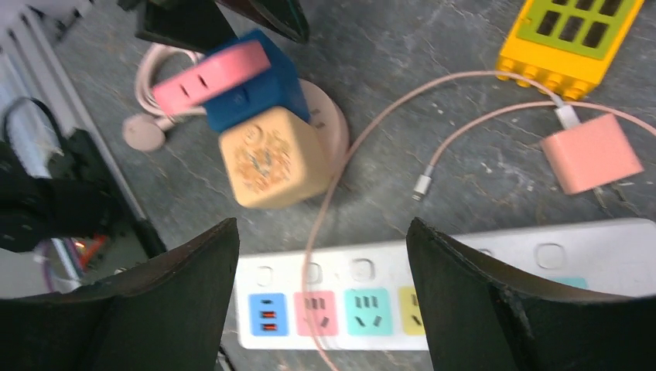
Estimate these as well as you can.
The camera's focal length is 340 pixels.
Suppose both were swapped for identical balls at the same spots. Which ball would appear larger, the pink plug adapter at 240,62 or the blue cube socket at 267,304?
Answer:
the pink plug adapter
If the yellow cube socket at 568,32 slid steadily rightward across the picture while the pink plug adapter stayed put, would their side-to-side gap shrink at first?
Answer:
no
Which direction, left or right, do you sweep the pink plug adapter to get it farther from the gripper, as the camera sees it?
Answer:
left
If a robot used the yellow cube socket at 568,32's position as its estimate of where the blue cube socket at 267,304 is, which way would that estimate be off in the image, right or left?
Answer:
right
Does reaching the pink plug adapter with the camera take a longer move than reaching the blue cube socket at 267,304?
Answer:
no
